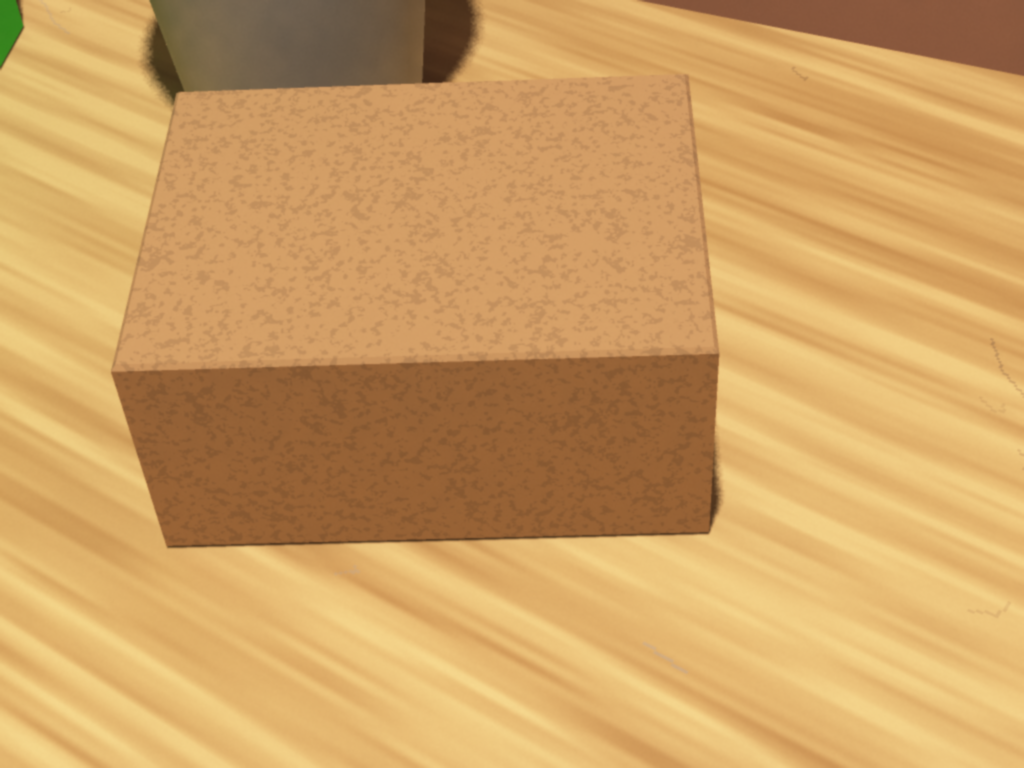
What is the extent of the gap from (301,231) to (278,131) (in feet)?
0.095

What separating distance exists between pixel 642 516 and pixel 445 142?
0.076 meters

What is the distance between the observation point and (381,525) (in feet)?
0.973

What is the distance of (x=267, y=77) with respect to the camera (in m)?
0.349

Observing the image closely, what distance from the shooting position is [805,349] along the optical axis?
0.328m

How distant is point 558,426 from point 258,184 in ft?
0.231

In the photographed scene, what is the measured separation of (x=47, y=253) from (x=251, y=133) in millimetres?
74

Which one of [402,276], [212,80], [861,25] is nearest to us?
[402,276]

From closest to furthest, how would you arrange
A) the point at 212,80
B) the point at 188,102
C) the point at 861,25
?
the point at 188,102 < the point at 212,80 < the point at 861,25

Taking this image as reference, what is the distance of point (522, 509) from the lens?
293 millimetres

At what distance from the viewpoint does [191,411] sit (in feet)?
0.903

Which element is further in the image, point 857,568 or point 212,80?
point 212,80

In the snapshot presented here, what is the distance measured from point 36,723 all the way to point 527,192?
122 millimetres

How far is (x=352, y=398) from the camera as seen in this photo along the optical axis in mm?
273

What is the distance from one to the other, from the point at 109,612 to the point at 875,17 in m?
0.221

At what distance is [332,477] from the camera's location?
28.7 cm

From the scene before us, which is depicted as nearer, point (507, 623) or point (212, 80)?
point (507, 623)

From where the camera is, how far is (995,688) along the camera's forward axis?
0.273 meters

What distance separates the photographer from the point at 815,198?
359 millimetres

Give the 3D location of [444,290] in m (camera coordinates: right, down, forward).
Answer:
(-0.011, -0.015, 0.277)

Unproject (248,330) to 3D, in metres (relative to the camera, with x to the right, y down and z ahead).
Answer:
(-0.043, -0.009, 0.272)

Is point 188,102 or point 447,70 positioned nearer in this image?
point 188,102

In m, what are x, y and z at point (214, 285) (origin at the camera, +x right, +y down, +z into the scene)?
(-0.050, -0.016, 0.280)
